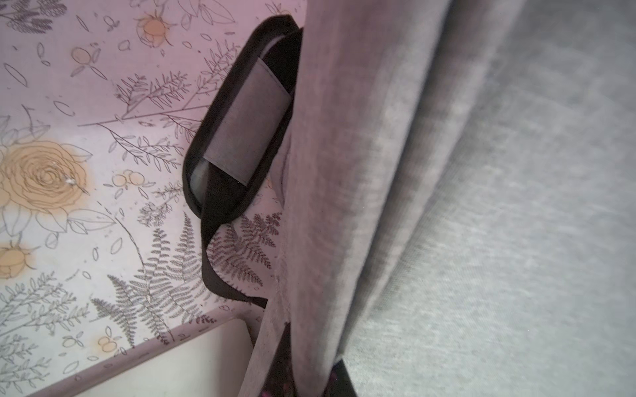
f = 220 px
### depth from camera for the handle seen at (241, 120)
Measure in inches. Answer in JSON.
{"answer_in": 7.2}

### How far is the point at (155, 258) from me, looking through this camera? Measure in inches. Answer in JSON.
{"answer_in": 6.9}

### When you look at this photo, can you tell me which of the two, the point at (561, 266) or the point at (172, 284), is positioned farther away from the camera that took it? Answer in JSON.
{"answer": "point at (172, 284)"}

